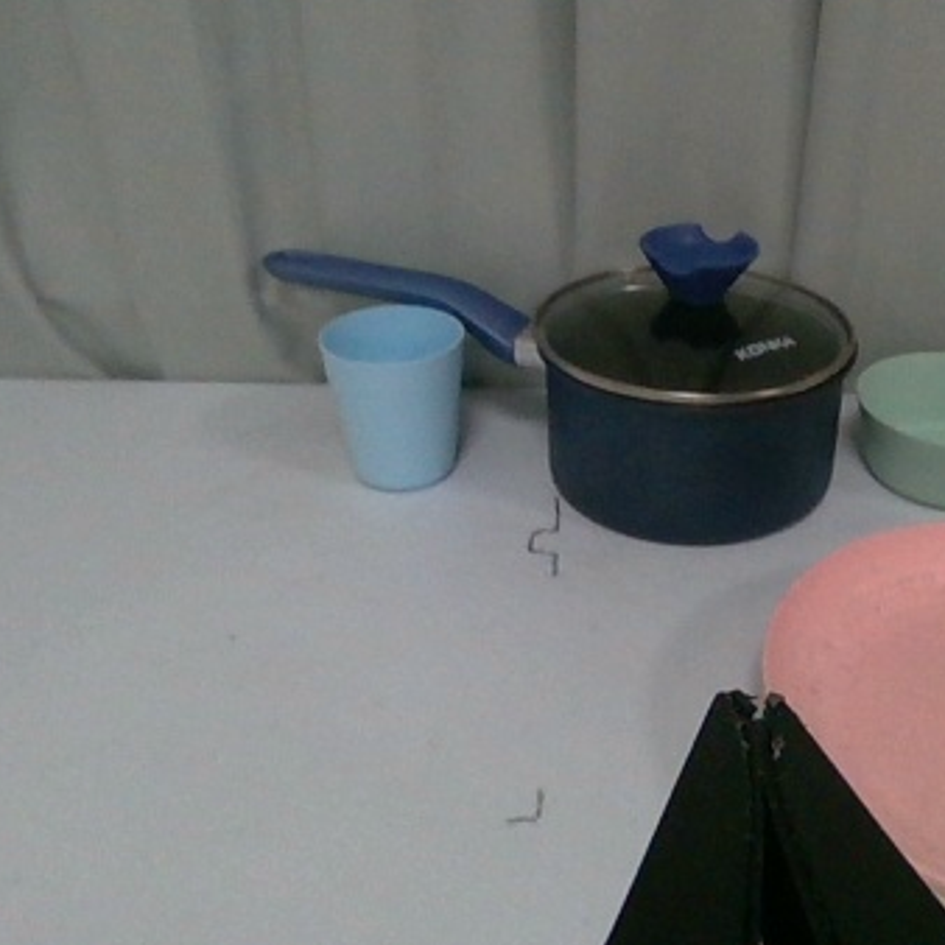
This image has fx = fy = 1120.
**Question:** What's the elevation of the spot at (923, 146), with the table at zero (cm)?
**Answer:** It's 16.7 cm up.

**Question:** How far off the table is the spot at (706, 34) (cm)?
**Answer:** It's 22.4 cm up.

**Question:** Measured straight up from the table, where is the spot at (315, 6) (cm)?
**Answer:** Its height is 23.8 cm.

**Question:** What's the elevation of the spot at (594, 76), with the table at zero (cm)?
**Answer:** It's 20.3 cm up.

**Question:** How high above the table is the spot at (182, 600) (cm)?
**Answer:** Its height is 0.0 cm.

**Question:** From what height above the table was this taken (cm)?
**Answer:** The camera is at 32.9 cm.

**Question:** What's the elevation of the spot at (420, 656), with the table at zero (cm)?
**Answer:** It's 0.0 cm up.

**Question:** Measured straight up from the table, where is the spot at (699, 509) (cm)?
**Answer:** It's 2.3 cm up.

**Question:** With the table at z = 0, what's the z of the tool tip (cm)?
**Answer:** The drop is 25.8 cm.

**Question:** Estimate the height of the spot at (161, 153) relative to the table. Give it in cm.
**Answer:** Its height is 16.0 cm.

